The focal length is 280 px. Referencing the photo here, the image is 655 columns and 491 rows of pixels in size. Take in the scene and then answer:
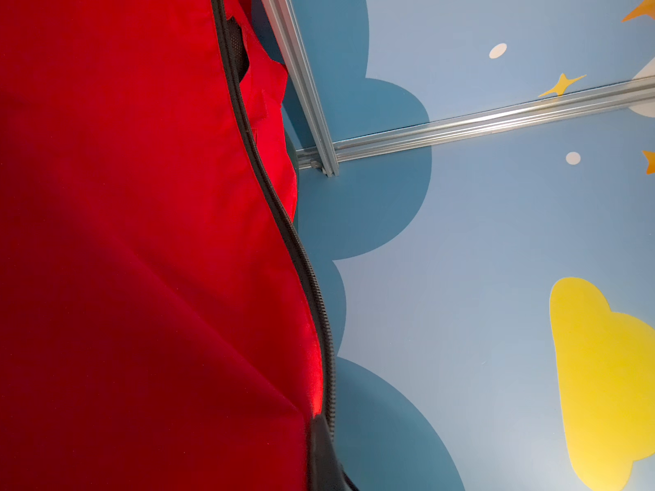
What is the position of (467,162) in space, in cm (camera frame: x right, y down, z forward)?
(30.1, -16.6, 64.7)

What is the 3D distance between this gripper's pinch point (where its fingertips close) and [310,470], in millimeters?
23

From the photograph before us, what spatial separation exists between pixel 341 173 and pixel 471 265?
356 millimetres

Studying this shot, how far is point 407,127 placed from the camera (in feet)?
2.187

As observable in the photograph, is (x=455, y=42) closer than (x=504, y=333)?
Yes

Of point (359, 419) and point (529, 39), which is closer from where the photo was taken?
point (529, 39)

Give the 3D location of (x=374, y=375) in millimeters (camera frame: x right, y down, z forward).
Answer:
(103, 272, 605)

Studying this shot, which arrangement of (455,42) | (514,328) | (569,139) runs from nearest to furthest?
1. (455,42)
2. (514,328)
3. (569,139)

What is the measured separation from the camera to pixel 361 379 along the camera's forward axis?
609mm

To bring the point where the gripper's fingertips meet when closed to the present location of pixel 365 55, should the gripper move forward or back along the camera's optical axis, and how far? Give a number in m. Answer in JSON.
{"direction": "forward", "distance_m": 0.413}

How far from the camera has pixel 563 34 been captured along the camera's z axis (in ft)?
1.606

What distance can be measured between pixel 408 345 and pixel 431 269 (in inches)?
6.34

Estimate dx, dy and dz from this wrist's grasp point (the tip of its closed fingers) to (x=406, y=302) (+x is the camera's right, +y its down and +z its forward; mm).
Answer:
(180, 64, 528)

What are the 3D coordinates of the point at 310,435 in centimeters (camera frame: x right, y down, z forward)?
(-0.5, 5.4, 7.8)

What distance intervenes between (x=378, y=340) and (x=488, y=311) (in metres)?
0.225

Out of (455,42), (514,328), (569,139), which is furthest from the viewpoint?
(569,139)

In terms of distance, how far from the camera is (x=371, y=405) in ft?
1.954

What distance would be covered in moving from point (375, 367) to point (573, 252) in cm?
43.5

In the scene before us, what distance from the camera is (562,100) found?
0.600 meters

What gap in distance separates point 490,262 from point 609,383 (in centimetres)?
26.7

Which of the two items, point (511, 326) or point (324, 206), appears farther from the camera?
point (324, 206)

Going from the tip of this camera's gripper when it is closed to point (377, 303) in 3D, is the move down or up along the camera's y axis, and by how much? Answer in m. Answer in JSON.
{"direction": "down", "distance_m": 0.069}

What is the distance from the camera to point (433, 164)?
2.179 feet

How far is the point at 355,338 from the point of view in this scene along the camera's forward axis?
627 mm

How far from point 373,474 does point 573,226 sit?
61.8 cm

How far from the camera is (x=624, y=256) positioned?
1.810 feet

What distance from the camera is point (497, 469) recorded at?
1.735ft
